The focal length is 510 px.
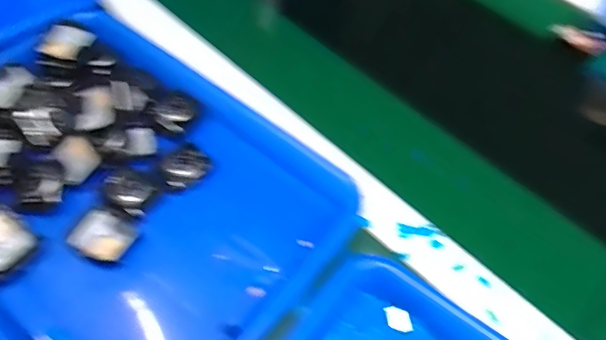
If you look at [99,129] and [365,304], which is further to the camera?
[99,129]

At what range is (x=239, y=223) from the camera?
39.4 centimetres

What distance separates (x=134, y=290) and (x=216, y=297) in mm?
57

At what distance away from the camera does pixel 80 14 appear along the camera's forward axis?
0.46 metres

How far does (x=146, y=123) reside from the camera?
427 millimetres

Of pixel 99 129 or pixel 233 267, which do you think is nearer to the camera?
pixel 233 267

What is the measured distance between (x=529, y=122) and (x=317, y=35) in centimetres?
50.5

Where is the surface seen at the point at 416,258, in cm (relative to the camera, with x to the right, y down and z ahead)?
(8.9, 6.9, 39.7)

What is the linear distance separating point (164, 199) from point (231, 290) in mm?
91

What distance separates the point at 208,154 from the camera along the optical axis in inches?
16.64

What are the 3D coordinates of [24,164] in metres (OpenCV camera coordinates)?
(-0.215, -0.004, 0.391)

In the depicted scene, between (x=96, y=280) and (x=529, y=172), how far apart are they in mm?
972

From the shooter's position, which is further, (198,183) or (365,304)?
(198,183)

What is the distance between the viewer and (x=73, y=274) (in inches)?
14.00

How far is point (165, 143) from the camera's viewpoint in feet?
1.38

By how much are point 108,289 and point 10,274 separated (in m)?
0.07

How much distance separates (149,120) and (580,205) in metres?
0.89

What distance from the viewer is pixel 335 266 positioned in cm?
35.7

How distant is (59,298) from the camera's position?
0.35 metres

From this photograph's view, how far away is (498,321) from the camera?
372 millimetres

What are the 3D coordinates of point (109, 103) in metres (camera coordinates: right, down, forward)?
(-0.161, -0.056, 0.421)
